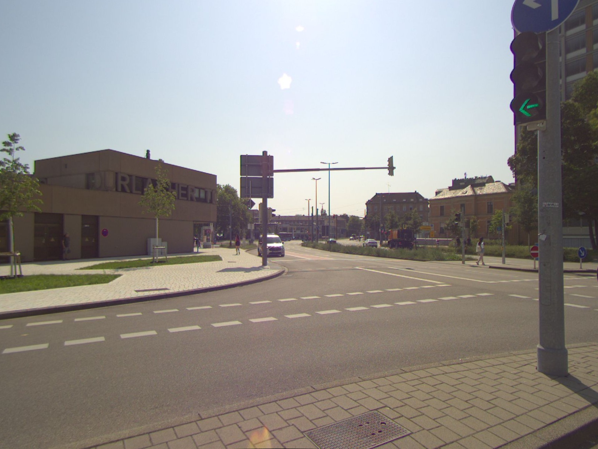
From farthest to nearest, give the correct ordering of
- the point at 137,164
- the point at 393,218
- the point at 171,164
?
1. the point at 393,218
2. the point at 171,164
3. the point at 137,164

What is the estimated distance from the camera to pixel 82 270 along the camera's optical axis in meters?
15.9

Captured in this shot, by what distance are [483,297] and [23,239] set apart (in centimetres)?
2363

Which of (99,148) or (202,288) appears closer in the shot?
(202,288)

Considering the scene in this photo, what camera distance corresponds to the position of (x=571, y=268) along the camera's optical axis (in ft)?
60.7

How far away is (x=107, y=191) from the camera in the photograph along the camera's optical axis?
25.9 m

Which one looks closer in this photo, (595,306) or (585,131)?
(595,306)

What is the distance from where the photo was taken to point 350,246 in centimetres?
3944

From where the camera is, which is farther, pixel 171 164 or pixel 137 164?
pixel 171 164

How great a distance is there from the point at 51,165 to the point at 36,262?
12.2 metres

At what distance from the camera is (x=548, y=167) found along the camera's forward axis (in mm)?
37077

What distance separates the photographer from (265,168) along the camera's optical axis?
2068cm

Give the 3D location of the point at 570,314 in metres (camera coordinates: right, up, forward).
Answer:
(4.86, -1.55, 6.83)

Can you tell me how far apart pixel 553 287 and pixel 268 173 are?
47.6 ft

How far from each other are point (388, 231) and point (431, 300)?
53314 mm

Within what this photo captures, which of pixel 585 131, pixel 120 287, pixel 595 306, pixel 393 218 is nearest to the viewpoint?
pixel 595 306

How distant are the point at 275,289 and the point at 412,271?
22.6ft

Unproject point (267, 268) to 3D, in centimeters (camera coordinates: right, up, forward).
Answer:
(-134, -180, 1569)

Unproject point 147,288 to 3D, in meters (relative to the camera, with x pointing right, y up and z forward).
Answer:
(-4.14, -1.67, 9.83)

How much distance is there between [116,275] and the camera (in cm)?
1384

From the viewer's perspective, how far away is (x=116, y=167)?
26.6 meters

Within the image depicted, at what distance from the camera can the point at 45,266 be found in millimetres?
17707

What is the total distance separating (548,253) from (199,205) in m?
31.4
